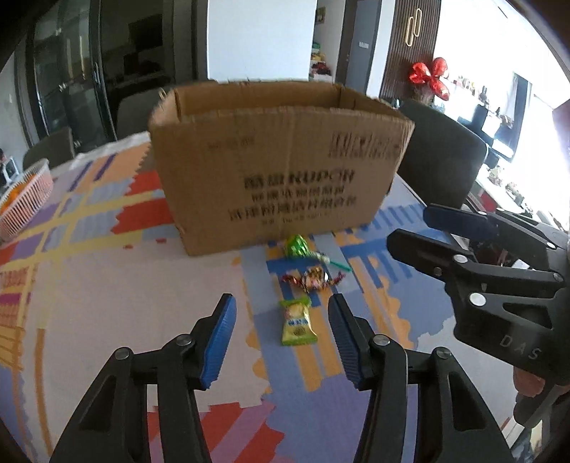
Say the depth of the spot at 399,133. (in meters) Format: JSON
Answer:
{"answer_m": 0.171}
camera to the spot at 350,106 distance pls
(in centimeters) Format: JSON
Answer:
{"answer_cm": 26.0}
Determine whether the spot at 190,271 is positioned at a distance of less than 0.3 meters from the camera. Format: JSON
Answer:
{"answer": true}
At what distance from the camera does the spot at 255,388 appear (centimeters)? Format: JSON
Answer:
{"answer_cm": 14.3}
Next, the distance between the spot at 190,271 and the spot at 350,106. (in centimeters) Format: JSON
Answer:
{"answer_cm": 29.0}
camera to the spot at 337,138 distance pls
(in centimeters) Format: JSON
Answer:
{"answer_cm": 16.3}
